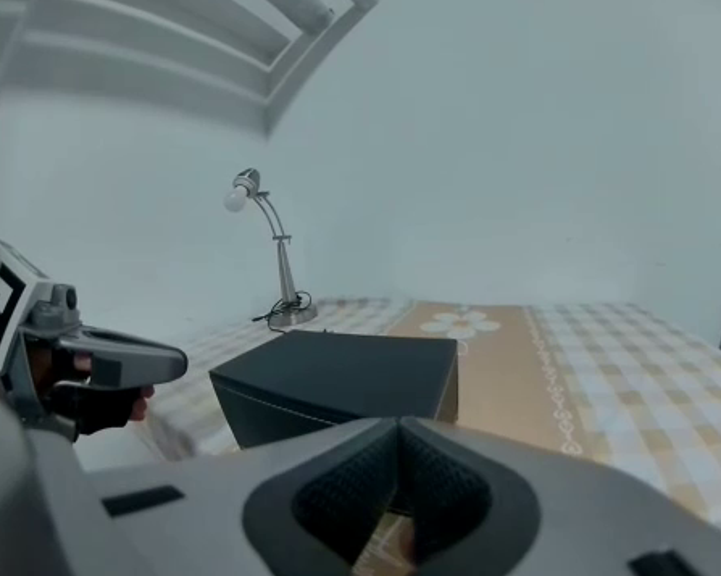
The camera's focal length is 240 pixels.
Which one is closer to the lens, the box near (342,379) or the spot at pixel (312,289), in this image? The box near (342,379).
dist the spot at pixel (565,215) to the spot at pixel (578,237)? 7.0 cm.
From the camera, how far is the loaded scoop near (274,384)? Can't see any loaded scoop.
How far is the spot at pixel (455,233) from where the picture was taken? 64.1 cm.
